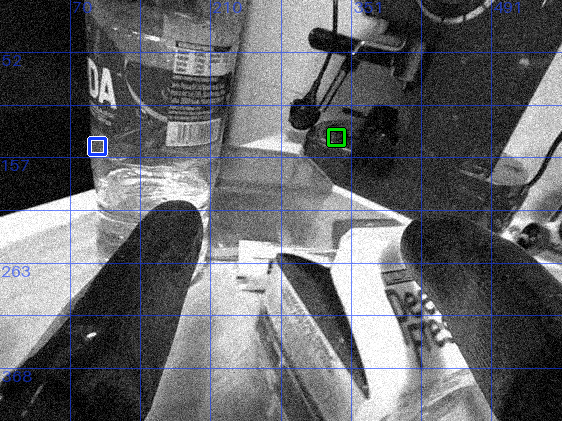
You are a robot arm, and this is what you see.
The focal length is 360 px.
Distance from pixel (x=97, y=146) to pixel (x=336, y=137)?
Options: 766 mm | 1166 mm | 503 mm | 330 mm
330 mm
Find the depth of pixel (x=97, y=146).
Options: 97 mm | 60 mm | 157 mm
157 mm
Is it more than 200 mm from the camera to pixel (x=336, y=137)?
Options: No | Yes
Yes
